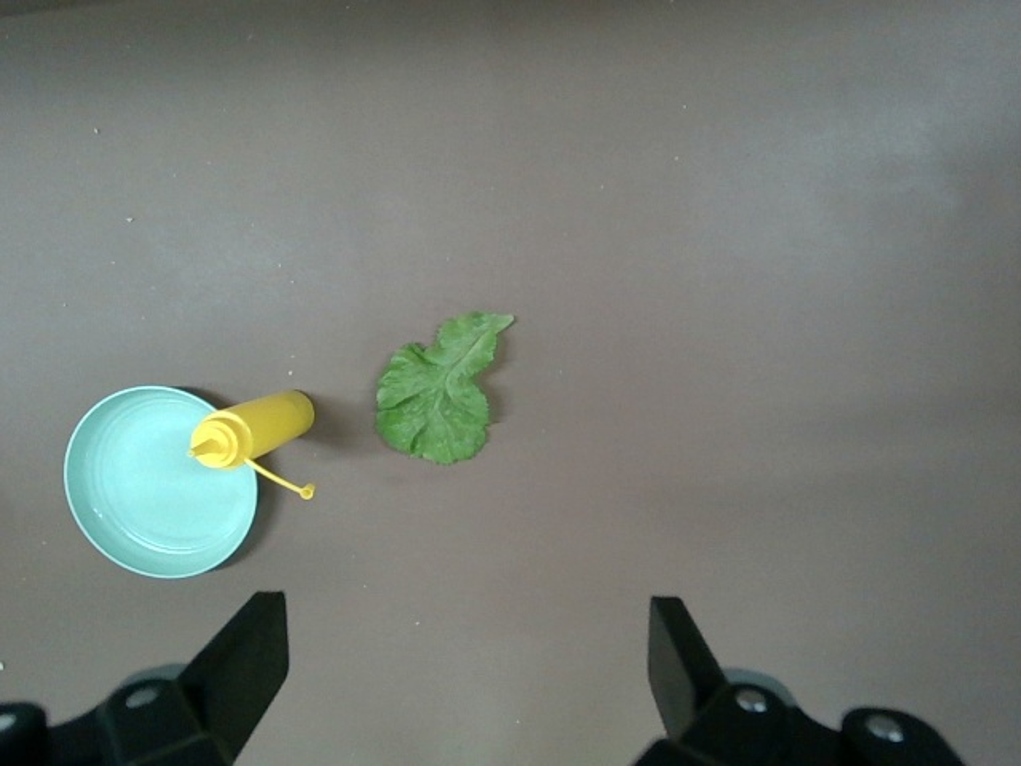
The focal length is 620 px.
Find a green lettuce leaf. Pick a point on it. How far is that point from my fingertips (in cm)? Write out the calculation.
Where the fingertips would meet: pixel (473, 610), depth ≈ 16.4 cm
Green lettuce leaf: pixel (431, 402), depth ≈ 59.8 cm
Ahead = object depth - fingertip depth = 59.8 - 16.4 = 43.4 cm
Right of the fingertips ≈ -6.9 cm
Down from the fingertips ≈ -4.3 cm
Straight-line distance = √(ahead² + right² + down²) = √(43.4² + (-6.9)² + (-4.3)²) = 44.2 cm
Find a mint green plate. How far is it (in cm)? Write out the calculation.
Pixel: (165, 514)
Opposite edges: (104, 401), (210, 568)
Apparent size = √((210 - 104)² + (568 - 401)²) = 198 px
Physical size ≈ 19.8 cm
Depth = focal length · physical size / apparent size = 620 · 19.8 / 198 = 62.0 cm
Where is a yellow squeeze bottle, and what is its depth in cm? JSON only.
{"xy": [235, 434], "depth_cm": 47.2}
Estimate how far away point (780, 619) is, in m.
0.62
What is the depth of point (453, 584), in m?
0.64
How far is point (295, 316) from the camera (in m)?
0.61
